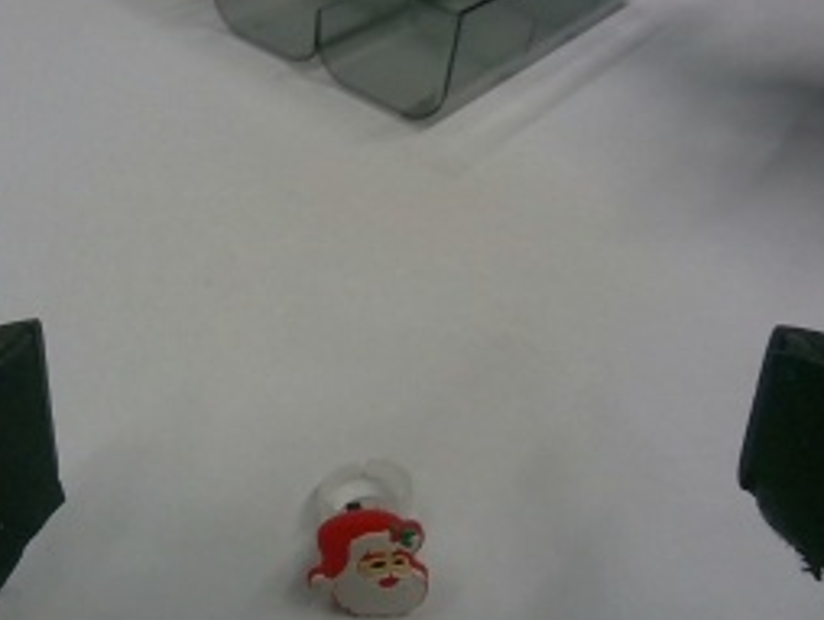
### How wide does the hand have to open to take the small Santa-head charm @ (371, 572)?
It's about 2.0 centimeters across.

